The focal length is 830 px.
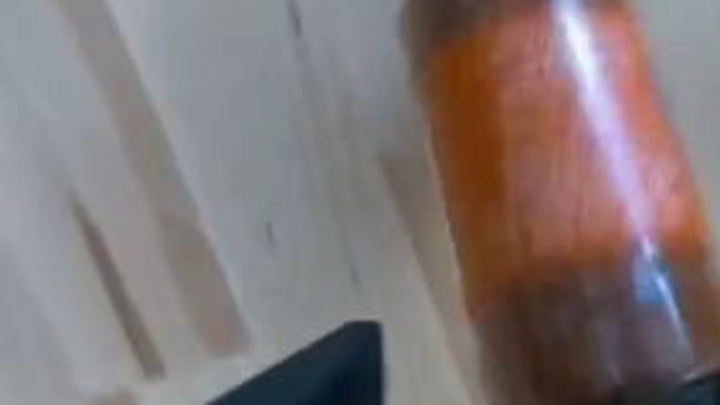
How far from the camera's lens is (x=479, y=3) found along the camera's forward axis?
0.141m

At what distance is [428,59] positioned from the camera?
0.149 m

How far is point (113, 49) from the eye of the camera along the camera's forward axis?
198mm

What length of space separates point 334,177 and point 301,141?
0.011m

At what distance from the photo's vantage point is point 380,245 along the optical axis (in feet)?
0.645

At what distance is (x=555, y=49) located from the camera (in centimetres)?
13.4

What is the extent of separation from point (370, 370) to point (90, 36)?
126 millimetres

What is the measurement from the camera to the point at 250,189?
0.199m

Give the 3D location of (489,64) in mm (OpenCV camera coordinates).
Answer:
(22, -23, 136)

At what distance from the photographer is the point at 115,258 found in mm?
208

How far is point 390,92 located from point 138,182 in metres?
0.061

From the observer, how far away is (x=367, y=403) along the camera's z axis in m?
0.101

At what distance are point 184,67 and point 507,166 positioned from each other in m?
0.093

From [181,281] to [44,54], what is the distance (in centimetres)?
5.8

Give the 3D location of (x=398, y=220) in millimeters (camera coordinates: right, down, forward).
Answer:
(10, 4, 195)

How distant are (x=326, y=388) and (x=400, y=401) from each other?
121mm

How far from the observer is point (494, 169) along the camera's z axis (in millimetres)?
132

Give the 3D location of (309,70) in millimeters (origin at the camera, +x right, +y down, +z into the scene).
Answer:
(-10, -30, 191)
